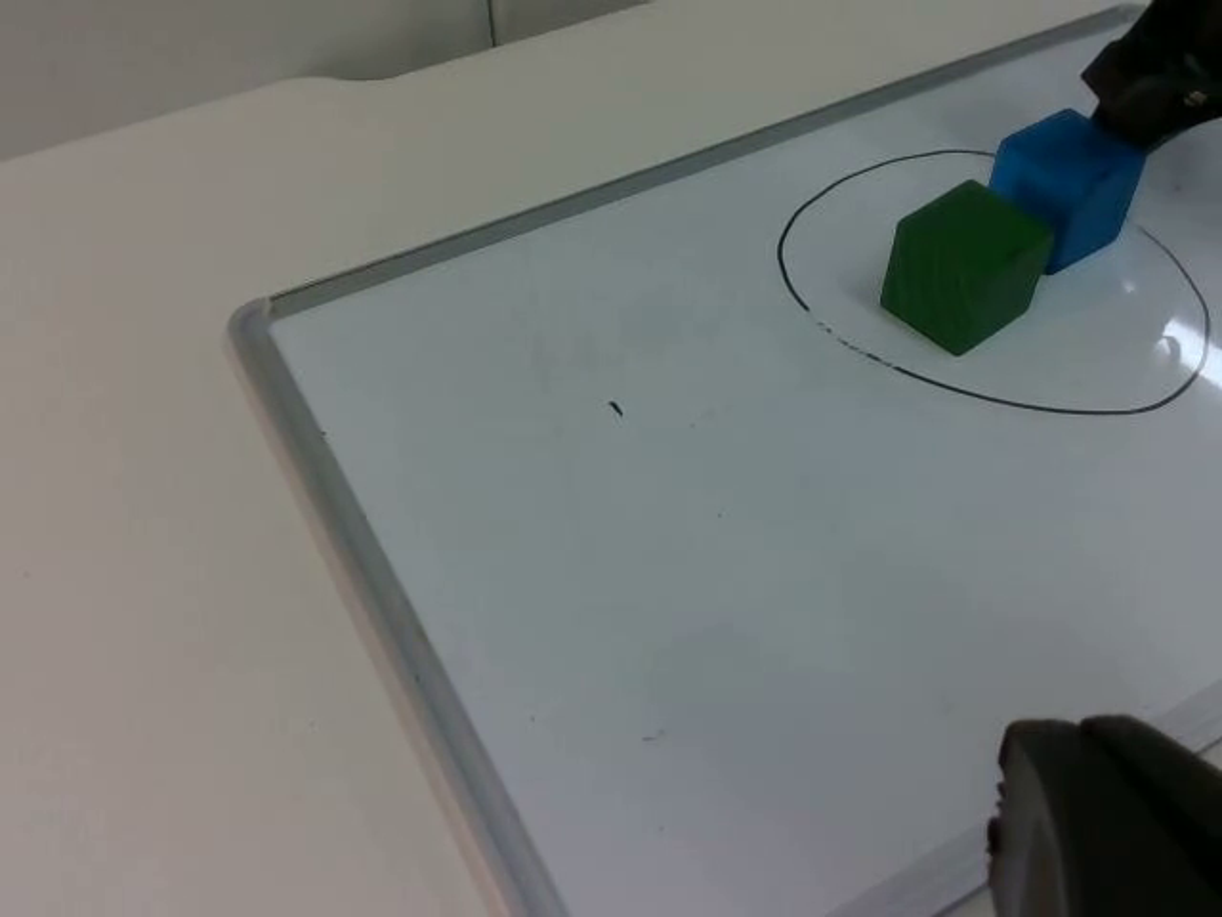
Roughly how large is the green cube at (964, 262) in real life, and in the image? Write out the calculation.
Physical size ≈ 6.8 cm
Opposite edges: (922, 333), (1003, 199)
Size in the image = √((1003 - 922)² + (333 - 199)²) = 157 px
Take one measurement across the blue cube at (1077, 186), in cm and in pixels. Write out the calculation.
Physical size ≈ 7.1 cm
Opposite edges: (1037, 123), (1112, 240)
Size in the image = √((1112 - 1037)² + (240 - 123)²) = 139 px
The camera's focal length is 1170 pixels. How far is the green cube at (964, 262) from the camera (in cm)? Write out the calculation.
Depth = focal length × physical size / size in the image = 1170 × 6.8 / 157 = 50.7 cm
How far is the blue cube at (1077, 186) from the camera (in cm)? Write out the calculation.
Depth = focal length × physical size / size in the image = 1170 × 7.1 / 139 = 59.8 cm
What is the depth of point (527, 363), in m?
0.547
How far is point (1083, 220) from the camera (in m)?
0.560
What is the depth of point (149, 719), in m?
0.428
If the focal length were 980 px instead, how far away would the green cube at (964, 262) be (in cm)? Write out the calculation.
Depth = focal length × physical size / size in the image = 980 × 6.8 / 157 = 42.4 cm
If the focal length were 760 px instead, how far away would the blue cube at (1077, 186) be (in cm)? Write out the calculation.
Depth = focal length × physical size / size in the image = 760 × 7.1 / 139 = 38.8 cm
